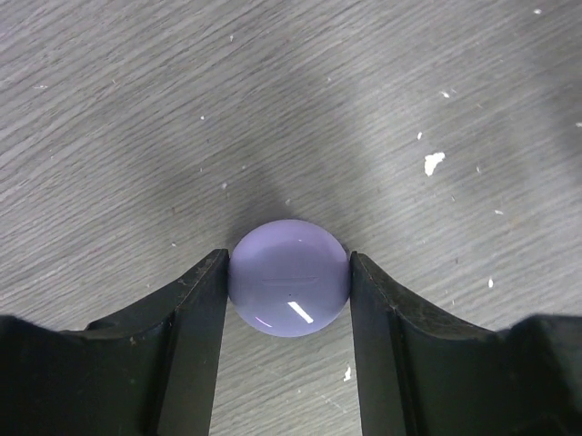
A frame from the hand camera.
### Find out if pixel (29, 24) is farther than 100 millimeters from the camera
Yep

### What depth would a depth sensor at the camera report for pixel (476, 232)? Reply in plain English.
The estimated depth of pixel (476, 232) from the camera is 155 millimeters.

### Tell me how far into the scene pixel (477, 41) sits, measured from the camera. Reply in plain English.
The picture puts pixel (477, 41) at a depth of 138 millimeters.

### Who's closer to the camera, pixel (90, 294) or pixel (329, 47)? Reply in plain English.
Between pixel (90, 294) and pixel (329, 47), the lens is nearest to pixel (329, 47).

